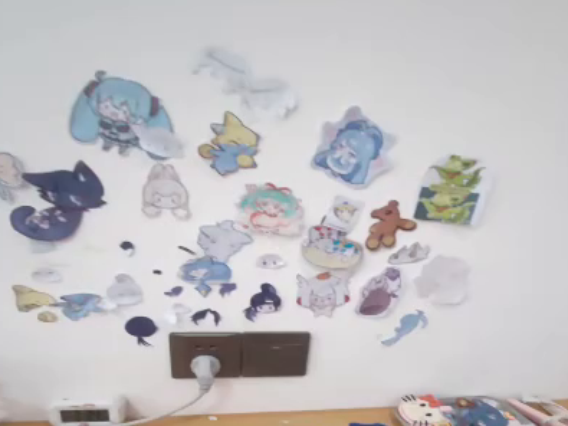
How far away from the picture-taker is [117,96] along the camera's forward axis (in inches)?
18.74

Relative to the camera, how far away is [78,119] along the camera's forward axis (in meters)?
0.47

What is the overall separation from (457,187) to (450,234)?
7.1cm

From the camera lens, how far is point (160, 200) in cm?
49.8

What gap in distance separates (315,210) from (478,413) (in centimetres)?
39.9

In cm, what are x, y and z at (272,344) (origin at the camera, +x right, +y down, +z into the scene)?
(-1.7, 21.7, 54.4)

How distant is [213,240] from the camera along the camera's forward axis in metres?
0.51

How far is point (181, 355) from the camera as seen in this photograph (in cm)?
52.5

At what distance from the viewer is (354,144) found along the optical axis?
0.51m

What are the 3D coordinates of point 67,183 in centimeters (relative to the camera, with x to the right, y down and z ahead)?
(-20.5, -3.1, 48.4)

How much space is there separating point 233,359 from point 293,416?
15.2cm

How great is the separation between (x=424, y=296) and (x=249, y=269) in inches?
9.03

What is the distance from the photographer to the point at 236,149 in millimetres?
496

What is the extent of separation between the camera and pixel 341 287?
541mm

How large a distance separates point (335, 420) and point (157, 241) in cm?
38.9

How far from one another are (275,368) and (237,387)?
6.2cm

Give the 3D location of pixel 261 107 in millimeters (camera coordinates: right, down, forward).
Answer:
(-19, -124, 490)

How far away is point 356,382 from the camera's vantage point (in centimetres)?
57.1
